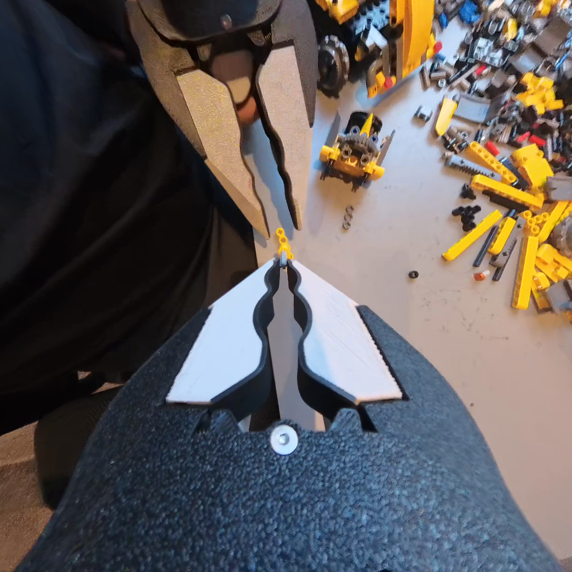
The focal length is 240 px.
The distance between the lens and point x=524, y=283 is 222 mm.
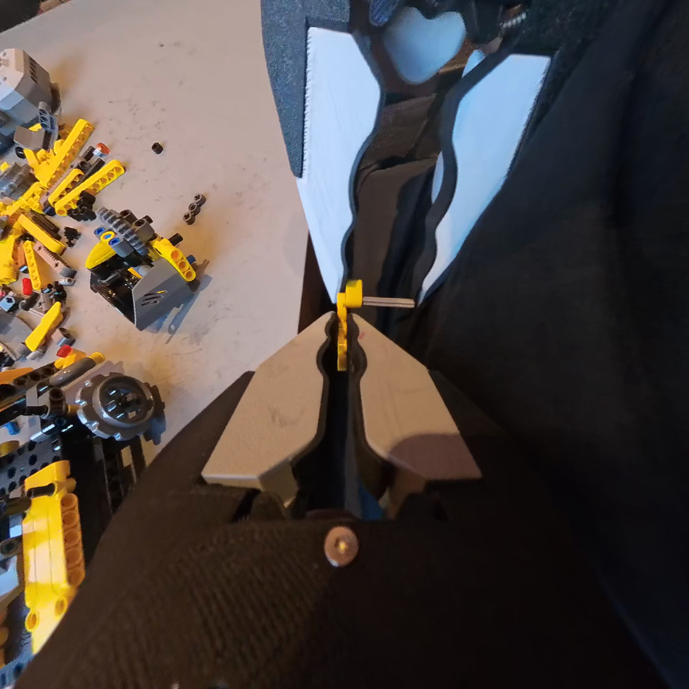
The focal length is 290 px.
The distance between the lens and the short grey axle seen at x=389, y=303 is 142 mm.
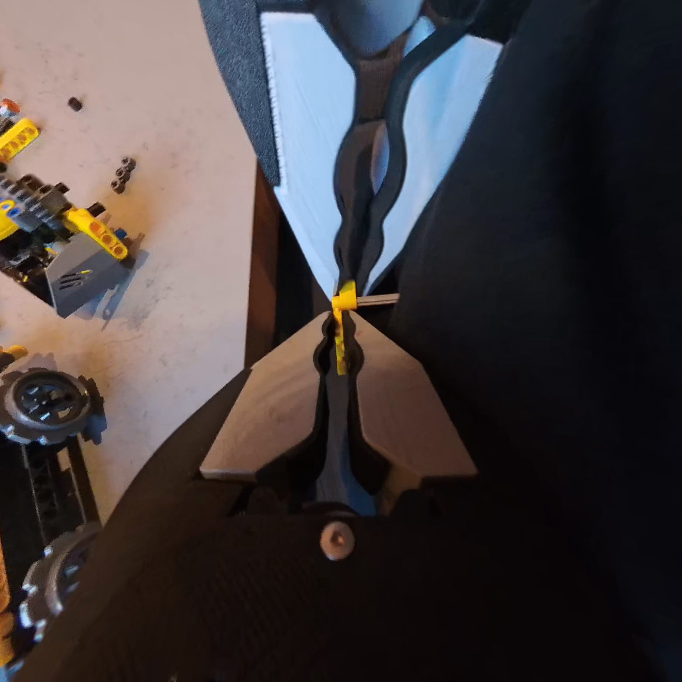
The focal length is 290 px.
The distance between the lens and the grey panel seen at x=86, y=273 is 148 mm.
